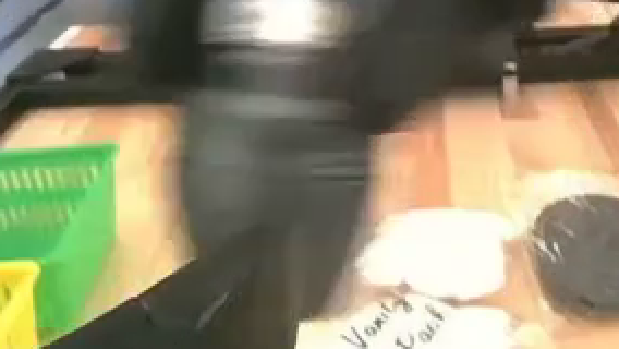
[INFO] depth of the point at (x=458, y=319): 33.6 cm
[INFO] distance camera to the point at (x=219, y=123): 13.5 cm
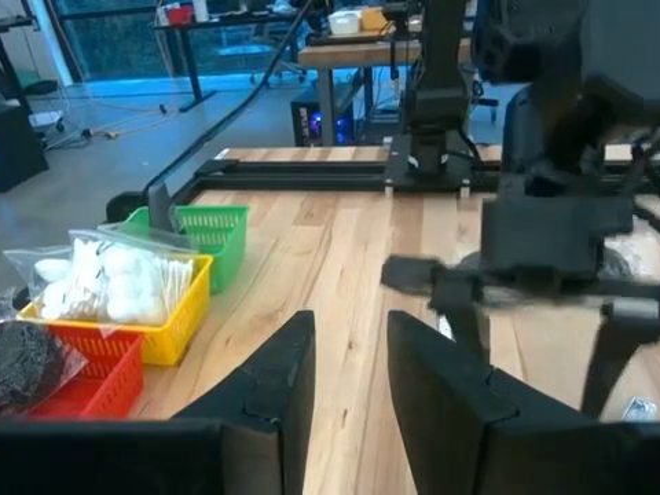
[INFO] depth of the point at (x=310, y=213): 63.5 cm
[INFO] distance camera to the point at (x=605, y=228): 19.6 cm
